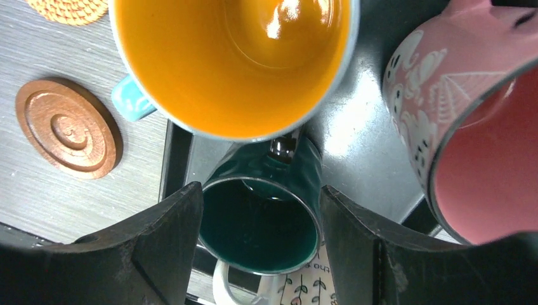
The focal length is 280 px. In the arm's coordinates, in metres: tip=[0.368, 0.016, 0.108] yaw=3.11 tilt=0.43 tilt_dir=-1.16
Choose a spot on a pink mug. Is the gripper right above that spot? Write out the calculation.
Pink mug: pixel (482, 140)
Going straight down, the gripper lands at: (263, 180)
Offset right in the picture ≈ 0.133 m
Offset up in the picture ≈ 0.015 m
Picture right, in the arm's axes = (cos(yaw), sin(yaw)) = (cos(3.11), sin(3.11)) = (-1.000, 0.032)
Picture up, in the arm's axes = (-sin(yaw), cos(yaw)) = (-0.032, -1.000)
Move = offset right × picture right + offset up × picture up = 0.133 × (-1.000, 0.032) + 0.015 × (-0.032, -1.000) = (-0.133, -0.011) m
Goal = tip + move = (0.368, 0.016) + (-0.133, -0.011) = (0.235, 0.005) m
Distance to move = √((-0.133)² + (-0.011)²) = 0.133 m
Lined up (within 0.02 m)? 0.133 ≥ 0.02, so no
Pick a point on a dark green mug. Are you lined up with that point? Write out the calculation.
Dark green mug: pixel (260, 235)
Going straight down, the gripper lands at: (263, 180)
Offset right in the picture ≈ -0.008 m
Offset up in the picture ≈ -0.071 m
Picture right, in the arm's axes = (cos(yaw), sin(yaw)) = (cos(3.11), sin(3.11)) = (-1.000, 0.032)
Picture up, in the arm's axes = (-sin(yaw), cos(yaw)) = (-0.032, -1.000)
Move = offset right × picture right + offset up × picture up = -0.008 × (-1.000, 0.032) + (-0.071) × (-0.032, -1.000) = (0.010, 0.071) m
Goal = tip + move = (0.368, 0.016) + (0.010, 0.071) = (0.378, 0.087) m
Distance to move = √(0.010² + 0.071²) = 0.072 m
Lined up (within 0.02 m)? 0.072 ≥ 0.02, so no
